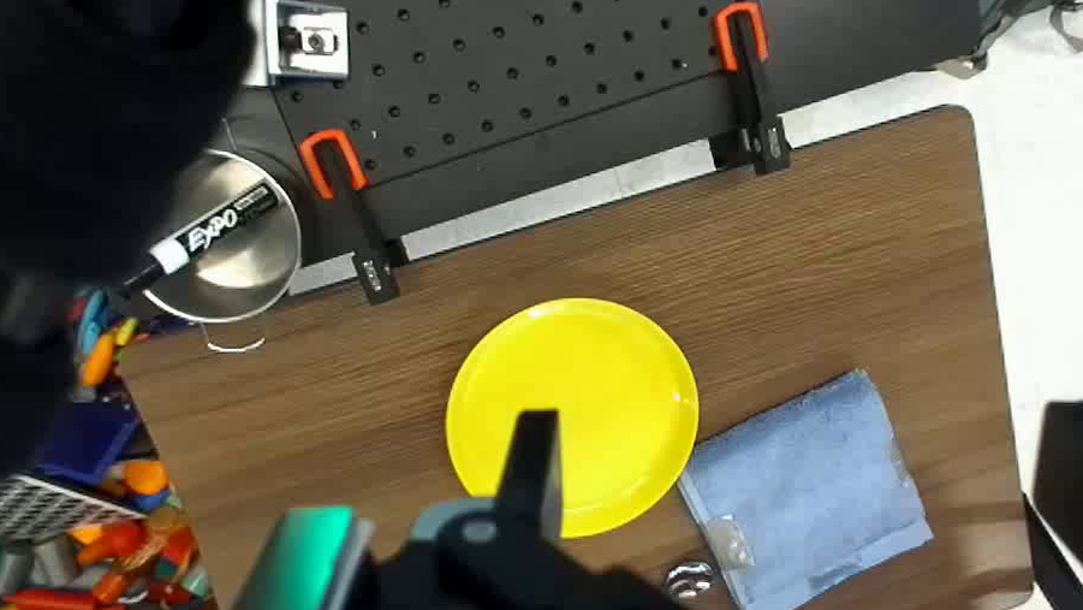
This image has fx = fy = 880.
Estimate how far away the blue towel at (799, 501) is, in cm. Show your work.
Physical size ≈ 17.0 cm
Edges: (710, 545), (899, 453)
Size in pixels = √((899 − 710)² + (545 − 453)²) = 210 px
Distance from the camera = focal length × physical size ÷ size in pixels = 880 × 17.0 ÷ 210 = 71.2 cm
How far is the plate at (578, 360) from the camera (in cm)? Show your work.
Physical size ≈ 18.6 cm
Edges: (464, 362), (685, 463)
Size in pixels = √((685 − 464)² + (463 − 362)²) = 243 px
Distance from the camera = focal length × physical size ÷ size in pixels = 880 × 18.6 ÷ 243 = 67.4 cm
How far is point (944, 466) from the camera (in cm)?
75.3
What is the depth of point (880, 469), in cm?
71.7
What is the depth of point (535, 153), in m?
0.58
